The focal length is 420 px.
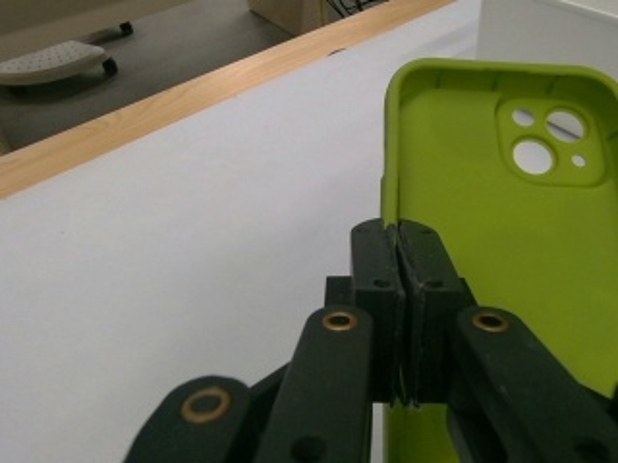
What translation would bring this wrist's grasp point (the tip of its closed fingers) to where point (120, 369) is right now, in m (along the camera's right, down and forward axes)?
(-0.122, 0.068, 0.126)

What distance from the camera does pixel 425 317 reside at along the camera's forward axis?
72 mm

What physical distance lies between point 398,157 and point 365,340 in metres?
0.06

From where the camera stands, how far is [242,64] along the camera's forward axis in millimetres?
483

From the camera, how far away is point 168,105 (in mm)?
442

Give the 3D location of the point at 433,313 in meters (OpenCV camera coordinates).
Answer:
(0.022, 0.014, 0.071)

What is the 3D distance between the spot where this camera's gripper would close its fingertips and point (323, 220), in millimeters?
179

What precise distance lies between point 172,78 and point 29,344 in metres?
1.59

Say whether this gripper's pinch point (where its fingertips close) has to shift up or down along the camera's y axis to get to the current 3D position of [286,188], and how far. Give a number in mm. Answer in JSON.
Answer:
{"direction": "up", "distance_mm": 40}

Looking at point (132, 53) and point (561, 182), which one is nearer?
point (561, 182)

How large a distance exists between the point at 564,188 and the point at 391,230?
5.0 cm

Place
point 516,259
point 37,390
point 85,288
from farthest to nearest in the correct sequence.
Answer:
point 85,288 → point 37,390 → point 516,259

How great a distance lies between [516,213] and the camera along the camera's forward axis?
0.333ft

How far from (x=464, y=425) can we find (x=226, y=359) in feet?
0.60

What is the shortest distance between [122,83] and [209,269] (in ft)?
5.42

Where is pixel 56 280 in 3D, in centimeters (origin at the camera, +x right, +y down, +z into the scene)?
(-16.1, 3.2, 28.5)

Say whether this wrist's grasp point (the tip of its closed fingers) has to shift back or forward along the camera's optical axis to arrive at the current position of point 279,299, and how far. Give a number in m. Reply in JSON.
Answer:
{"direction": "forward", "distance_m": 0.142}

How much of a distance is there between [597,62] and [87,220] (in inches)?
14.71

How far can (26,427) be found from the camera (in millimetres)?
224

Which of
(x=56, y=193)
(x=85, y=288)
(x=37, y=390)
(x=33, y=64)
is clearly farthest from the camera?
(x=33, y=64)

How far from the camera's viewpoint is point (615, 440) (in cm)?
4.2

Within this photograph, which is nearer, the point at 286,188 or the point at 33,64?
the point at 286,188

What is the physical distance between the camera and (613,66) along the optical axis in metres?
0.26

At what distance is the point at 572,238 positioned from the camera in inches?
3.80

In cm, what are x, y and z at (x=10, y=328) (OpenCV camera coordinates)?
(-17.6, 5.8, 26.4)

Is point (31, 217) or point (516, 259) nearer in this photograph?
point (516, 259)

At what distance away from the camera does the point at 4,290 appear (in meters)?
0.28
